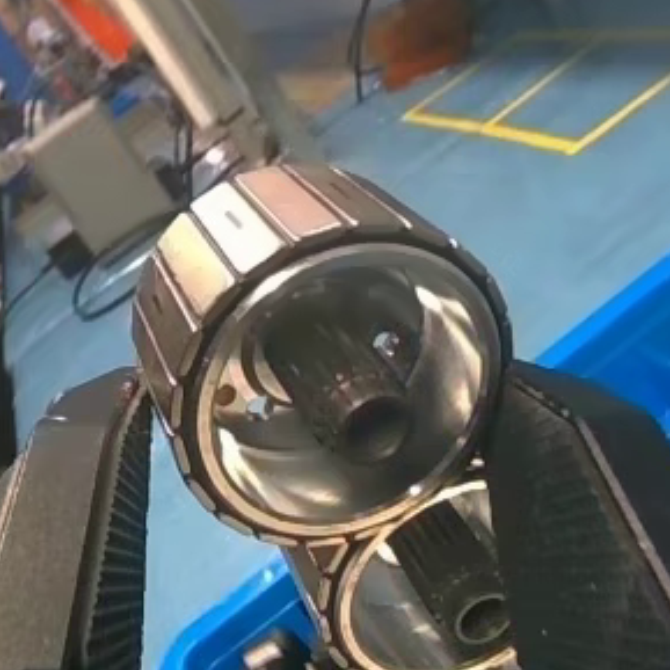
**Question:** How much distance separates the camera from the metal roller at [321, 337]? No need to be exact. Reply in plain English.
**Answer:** The metal roller at [321, 337] is at a depth of 9 centimetres.

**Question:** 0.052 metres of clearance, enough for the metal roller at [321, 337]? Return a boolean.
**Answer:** true

